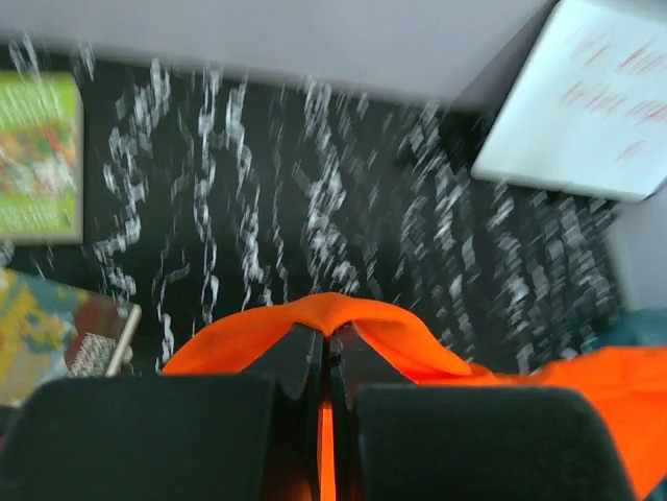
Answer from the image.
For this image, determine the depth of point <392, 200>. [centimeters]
65.4 cm
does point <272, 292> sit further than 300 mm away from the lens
yes
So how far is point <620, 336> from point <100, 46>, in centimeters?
91.8 cm
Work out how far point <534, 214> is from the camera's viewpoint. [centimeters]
75.0 cm
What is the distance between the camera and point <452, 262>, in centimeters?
66.0 cm
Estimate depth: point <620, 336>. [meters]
0.675 m
